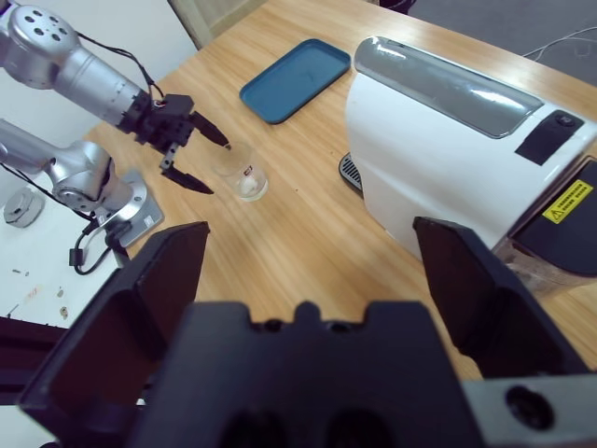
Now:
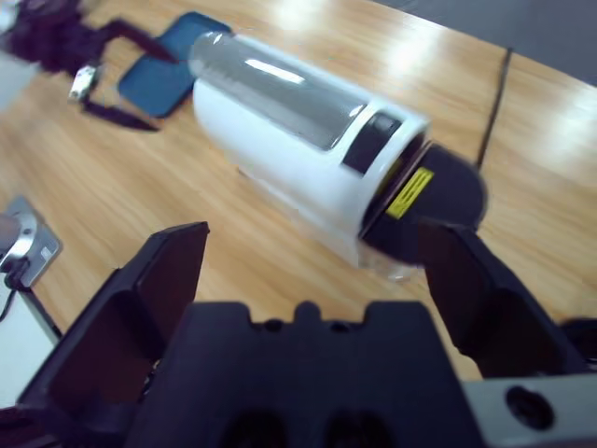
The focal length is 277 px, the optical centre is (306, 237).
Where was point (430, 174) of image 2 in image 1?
[589, 187]
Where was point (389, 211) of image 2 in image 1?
[546, 214]
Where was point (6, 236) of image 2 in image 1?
[119, 199]
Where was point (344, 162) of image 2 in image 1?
[517, 152]
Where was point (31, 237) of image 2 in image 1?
[139, 205]
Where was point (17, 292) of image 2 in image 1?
[111, 250]
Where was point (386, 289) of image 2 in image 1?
hidden
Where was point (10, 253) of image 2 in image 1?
[117, 214]
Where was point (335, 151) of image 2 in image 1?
[507, 141]
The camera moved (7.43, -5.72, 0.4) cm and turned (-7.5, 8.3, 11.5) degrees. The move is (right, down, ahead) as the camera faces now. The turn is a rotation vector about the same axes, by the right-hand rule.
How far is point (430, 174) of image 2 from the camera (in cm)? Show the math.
Match in image 1: (589, 187)
Lens distortion: too large to triangulate
Depth by eye: about 22.7 cm
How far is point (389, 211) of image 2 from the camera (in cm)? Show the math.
Match in image 1: (546, 214)
Lens distortion: small
Corrected for the turn = (546, 214) rotated by (7.5, -8.3, -11.5) degrees = (477, 141)
Parallax in x = 477 - 389 = 88 px
Pixels from centre = 477 - 306 = 171 px
Depth = (focal length * move right - pixels from centre * move ahead) / parallax = (277 * 7.43 - 171 * 0.4) / 88 = (2058.11 - 68.4) / 88 = 1989.71 / 88 = 22.6 cm
